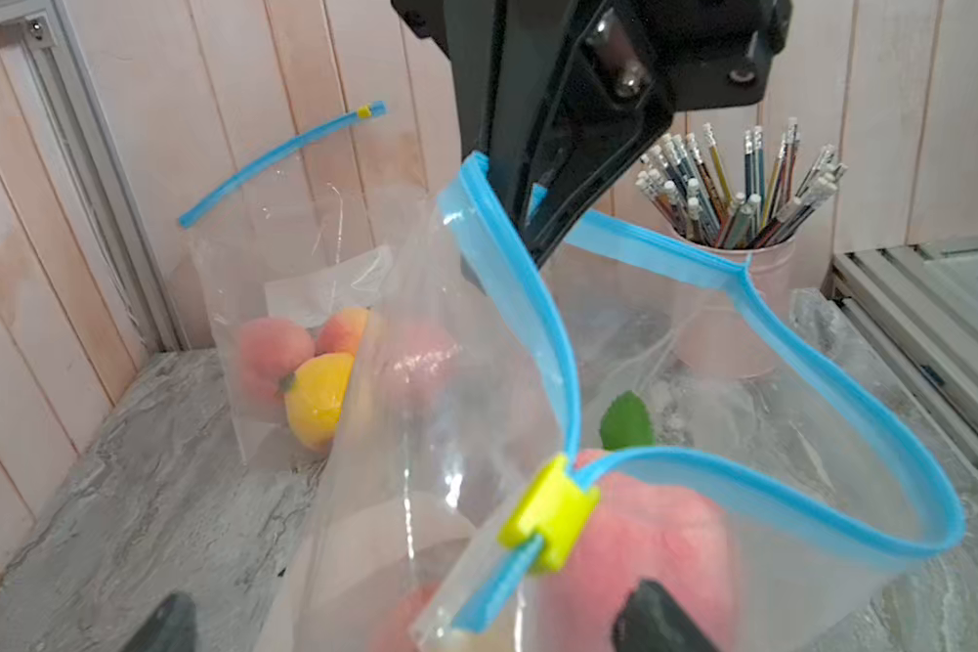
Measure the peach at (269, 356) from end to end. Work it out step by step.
Real size ~ 6.2 cm
Opposite edges: (235, 329), (290, 373)
Size in pixels = sqrt((290 - 235)**2 + (373 - 329)**2) = 70 px
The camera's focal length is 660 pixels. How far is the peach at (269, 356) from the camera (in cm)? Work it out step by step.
Distance from the camera = focal length * real size / size in pixels = 660 * 6.2 / 70 = 58.5 cm
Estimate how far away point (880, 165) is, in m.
0.618
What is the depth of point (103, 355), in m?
0.647
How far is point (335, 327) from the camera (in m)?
0.570
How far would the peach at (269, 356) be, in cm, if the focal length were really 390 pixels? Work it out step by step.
Distance from the camera = focal length * real size / size in pixels = 390 * 6.2 / 70 = 34.5 cm
